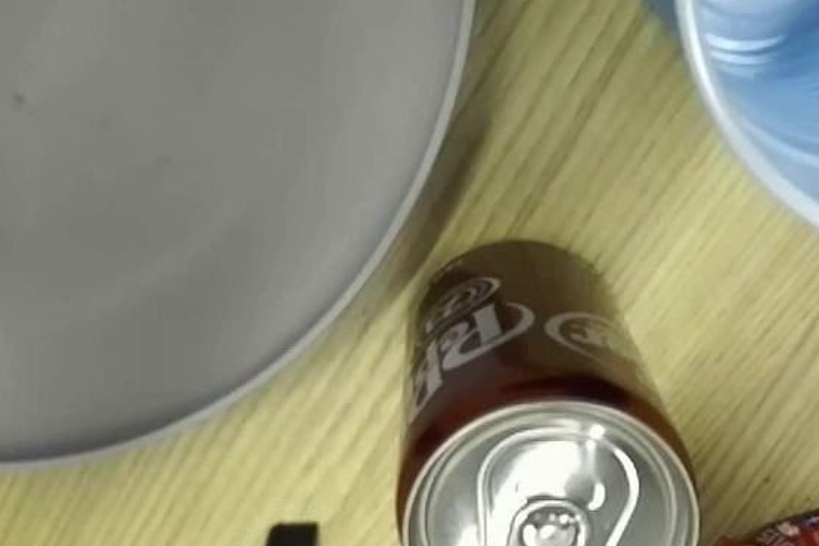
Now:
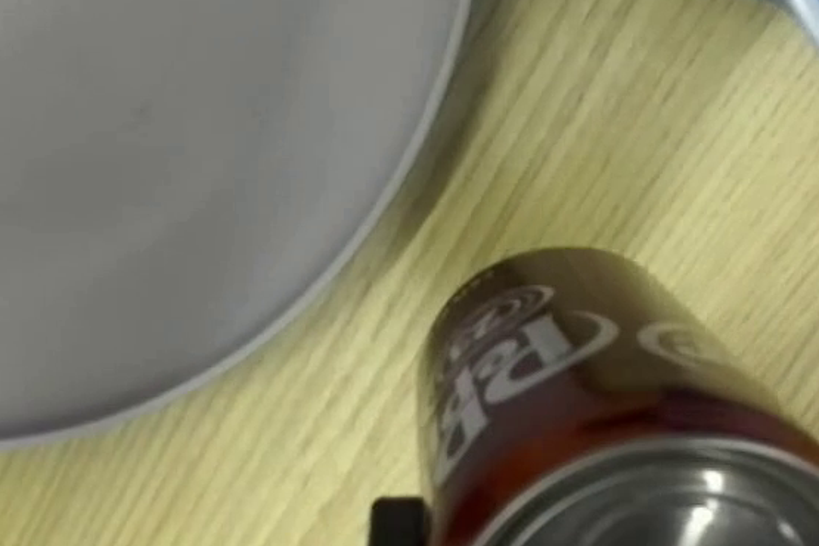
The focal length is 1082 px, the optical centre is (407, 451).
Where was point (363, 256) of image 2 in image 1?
[363, 297]
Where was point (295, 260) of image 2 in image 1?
[300, 300]
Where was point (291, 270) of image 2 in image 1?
[296, 310]
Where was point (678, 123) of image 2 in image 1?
[655, 180]
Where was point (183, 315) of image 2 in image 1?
[196, 348]
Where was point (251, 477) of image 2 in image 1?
[257, 497]
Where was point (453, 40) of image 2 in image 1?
[446, 106]
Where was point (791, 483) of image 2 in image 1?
moved
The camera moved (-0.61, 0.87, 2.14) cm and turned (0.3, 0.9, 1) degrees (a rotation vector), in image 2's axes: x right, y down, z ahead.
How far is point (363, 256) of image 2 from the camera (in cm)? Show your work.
Same point in image 1: (363, 297)
Lens distortion: small
Without the rotation = (363, 297) rotated by (-0.3, -0.9, -1) degrees = (343, 304)
Shift in y = 304 - 256 = 48 px
Pixels from centre = 304 - 451 = -147 px
Depth = (focal length × move down - pixels from centre × move ahead) / shift = (1082 × 0.87 - (-147) × 2.14) / 48 = (941.34 - (-314.58)) / 48 = 1255.92 / 48 = 26.2 cm
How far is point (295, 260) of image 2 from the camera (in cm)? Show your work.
Same point in image 1: (300, 300)
Lens distortion: small
Without the rotation = (300, 300) rotated by (-0.3, -0.9, -1) degrees = (280, 308)
Shift in y = 308 - 260 = 48 px
Pixels from centre = 308 - 451 = -143 px
Depth = (focal length × move down - pixels from centre × move ahead) / shift = (1082 × 0.87 - (-143) × 2.14) / 48 = (941.34 - (-306.02)) / 48 = 1247.36 / 48 = 26.0 cm
